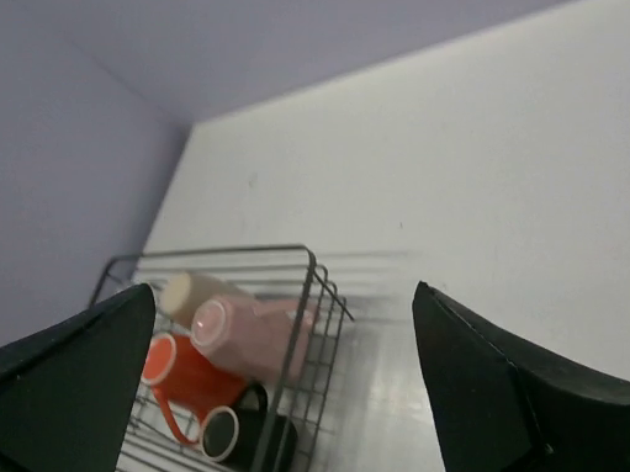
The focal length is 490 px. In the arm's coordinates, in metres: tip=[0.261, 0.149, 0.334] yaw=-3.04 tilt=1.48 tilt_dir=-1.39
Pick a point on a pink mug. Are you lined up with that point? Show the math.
Pink mug: pixel (241, 332)
Going straight down, the gripper lands at: (561, 447)
Offset right in the picture ≈ -0.227 m
Offset up in the picture ≈ 0.110 m
Picture right, in the arm's axes = (cos(yaw), sin(yaw)) = (cos(-3.04), sin(-3.04)) = (-0.995, -0.101)
Picture up, in the arm's axes = (-sin(yaw), cos(yaw)) = (0.101, -0.995)
Move = offset right · picture right + offset up · picture up = -0.227 · (-0.995, -0.101) + 0.110 · (0.101, -0.995) = (0.237, -0.087) m
New position = tip + move = (0.261, 0.149) + (0.237, -0.087) = (0.498, 0.062) m
Length of the move = √(0.237² + (-0.087)²) = 0.252 m
Lined up (within 0.02 m)? 0.252 ≥ 0.02, so no
